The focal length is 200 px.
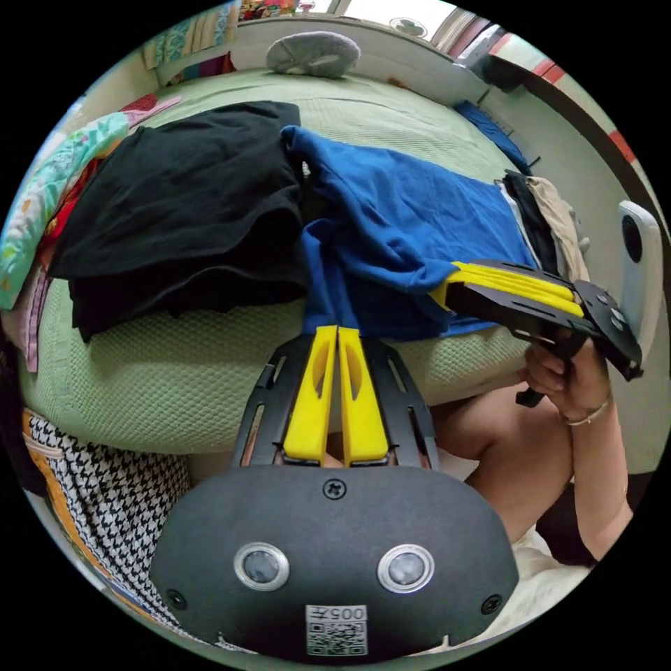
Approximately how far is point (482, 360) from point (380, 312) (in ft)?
0.726

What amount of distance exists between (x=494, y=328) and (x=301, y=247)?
1.133 ft

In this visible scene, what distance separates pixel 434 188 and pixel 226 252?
14.90 inches

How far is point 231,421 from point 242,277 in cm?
17.2

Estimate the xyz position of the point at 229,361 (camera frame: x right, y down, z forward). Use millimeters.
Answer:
(-125, 22, 205)

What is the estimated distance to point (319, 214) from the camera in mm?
226

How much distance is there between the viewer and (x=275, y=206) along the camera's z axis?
13.2cm

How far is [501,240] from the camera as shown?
31.8cm

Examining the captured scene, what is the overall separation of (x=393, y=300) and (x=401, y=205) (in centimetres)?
16.5

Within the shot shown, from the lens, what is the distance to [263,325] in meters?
0.221

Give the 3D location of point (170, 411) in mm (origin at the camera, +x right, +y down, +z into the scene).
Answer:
(-209, 86, 182)

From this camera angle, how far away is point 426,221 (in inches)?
10.80

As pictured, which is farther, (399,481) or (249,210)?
(249,210)

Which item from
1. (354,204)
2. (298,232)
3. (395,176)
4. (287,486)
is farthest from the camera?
(395,176)

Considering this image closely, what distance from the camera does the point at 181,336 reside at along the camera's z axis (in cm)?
18.9

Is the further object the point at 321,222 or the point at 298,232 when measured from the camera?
the point at 321,222

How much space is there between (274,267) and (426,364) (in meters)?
0.226

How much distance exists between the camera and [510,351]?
1.022 ft

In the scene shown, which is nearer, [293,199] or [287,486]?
[287,486]

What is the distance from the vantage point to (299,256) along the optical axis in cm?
17.2

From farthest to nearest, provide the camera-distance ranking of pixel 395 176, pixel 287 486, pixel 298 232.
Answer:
1. pixel 395 176
2. pixel 298 232
3. pixel 287 486

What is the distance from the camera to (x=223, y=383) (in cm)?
20.2

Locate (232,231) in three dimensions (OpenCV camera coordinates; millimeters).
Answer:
(-104, -109, 159)
